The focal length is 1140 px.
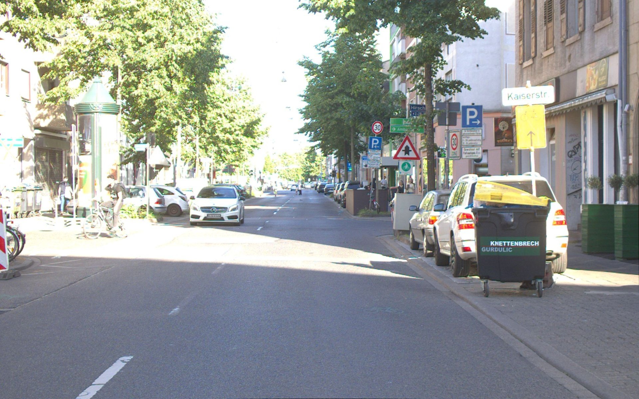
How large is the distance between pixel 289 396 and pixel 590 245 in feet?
63.4

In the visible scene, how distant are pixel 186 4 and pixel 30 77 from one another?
9397 mm

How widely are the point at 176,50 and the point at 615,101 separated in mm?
22638

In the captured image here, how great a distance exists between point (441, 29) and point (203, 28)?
63.7ft

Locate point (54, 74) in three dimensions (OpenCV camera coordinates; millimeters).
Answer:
(-12606, -5775, 54726)

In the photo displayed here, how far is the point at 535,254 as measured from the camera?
50.2ft

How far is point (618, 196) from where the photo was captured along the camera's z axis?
25.7 meters

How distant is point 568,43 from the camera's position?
30.3m

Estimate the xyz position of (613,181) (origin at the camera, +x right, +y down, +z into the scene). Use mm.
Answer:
(6687, -310, 25717)

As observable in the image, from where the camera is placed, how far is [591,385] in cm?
884

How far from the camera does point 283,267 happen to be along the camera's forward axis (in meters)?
21.2

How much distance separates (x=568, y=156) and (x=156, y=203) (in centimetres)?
2161

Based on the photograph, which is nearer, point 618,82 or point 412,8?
point 618,82

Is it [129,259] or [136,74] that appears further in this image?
[136,74]

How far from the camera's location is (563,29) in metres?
30.8

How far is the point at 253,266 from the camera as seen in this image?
68.8 ft

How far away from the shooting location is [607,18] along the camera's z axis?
86.6ft

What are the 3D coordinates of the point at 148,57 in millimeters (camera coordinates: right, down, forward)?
(-6641, -5407, 44892)

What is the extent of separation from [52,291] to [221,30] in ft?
96.4

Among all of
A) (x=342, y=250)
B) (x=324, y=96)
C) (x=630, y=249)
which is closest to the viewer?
(x=630, y=249)

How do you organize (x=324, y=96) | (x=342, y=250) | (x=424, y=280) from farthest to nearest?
(x=324, y=96), (x=342, y=250), (x=424, y=280)

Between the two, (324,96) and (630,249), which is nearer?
(630,249)

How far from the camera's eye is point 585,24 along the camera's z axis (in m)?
29.0
